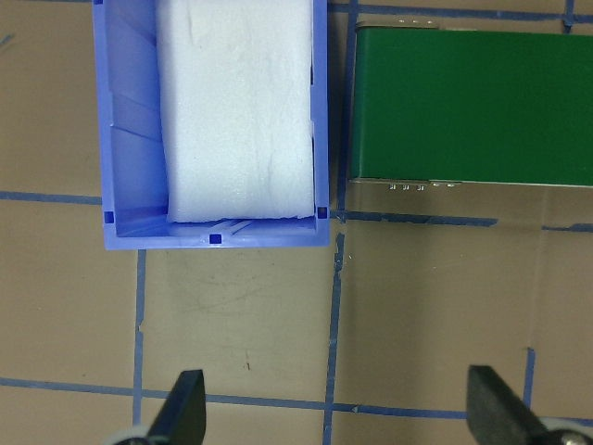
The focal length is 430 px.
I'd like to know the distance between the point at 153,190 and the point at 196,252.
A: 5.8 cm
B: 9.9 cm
B
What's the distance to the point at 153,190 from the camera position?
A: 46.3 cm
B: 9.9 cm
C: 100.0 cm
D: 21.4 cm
A
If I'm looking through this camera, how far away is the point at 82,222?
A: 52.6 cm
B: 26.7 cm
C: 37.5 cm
A
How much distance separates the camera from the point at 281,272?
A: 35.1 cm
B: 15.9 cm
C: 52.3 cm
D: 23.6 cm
C
